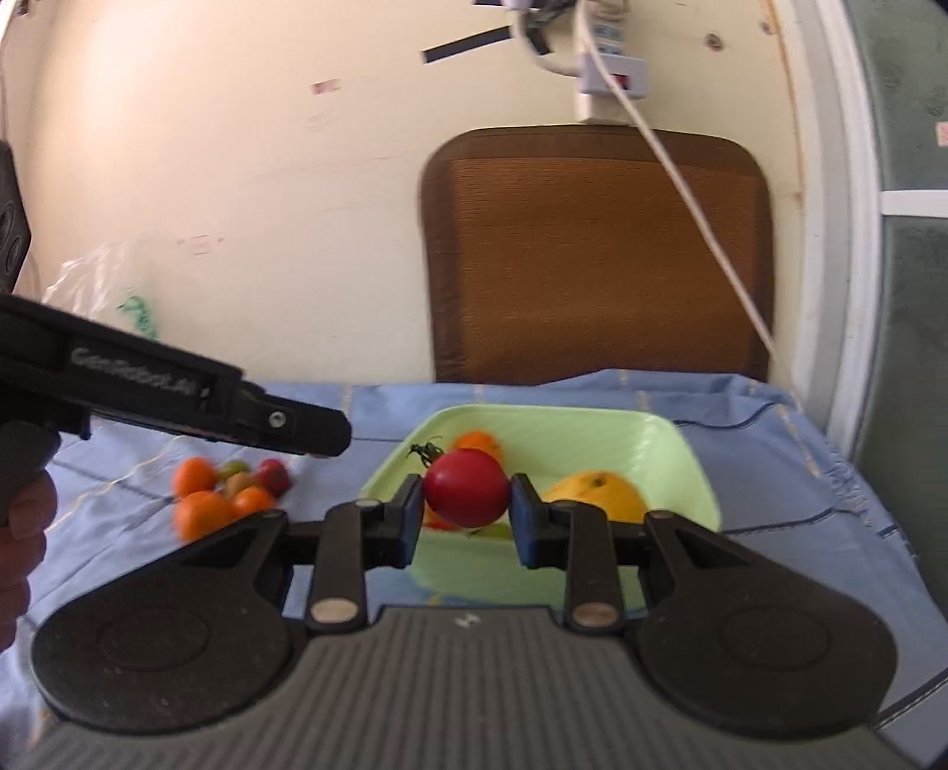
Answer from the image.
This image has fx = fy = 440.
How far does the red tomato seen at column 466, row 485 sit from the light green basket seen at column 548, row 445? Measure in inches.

About 7.9in apart.

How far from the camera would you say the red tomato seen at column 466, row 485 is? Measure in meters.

I'd say 0.131m.

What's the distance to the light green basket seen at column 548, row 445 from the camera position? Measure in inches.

12.6in or so.

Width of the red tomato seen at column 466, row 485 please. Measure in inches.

I'd say 1.0in.

